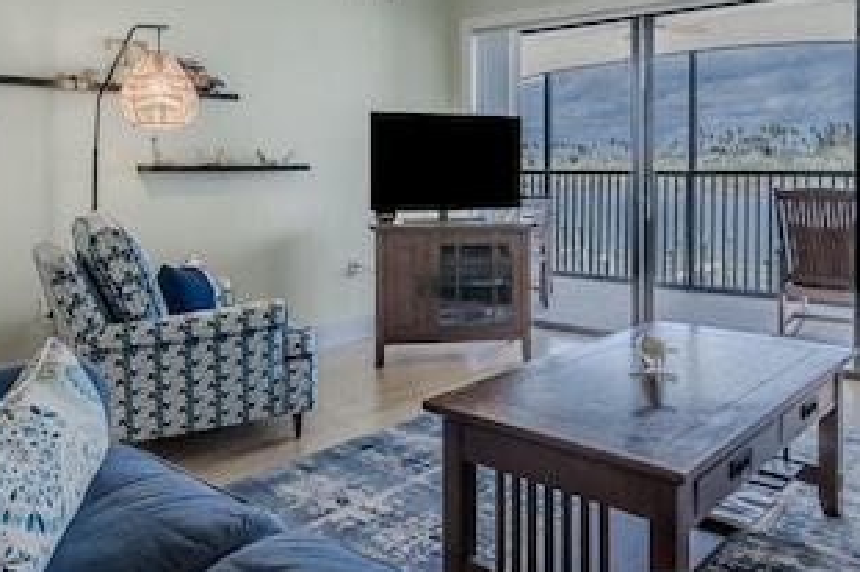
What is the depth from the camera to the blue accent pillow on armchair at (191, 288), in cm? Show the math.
Edges: (159, 289), (217, 289)
Actual span across the view ~ 23.5 cm
Span in the image = 217 - 159 = 58 px
Focal length ~ 770 px
Distance from the camera = focal length * actual span / span in the image = 770 * 23.5 / 58 = 312.0 cm
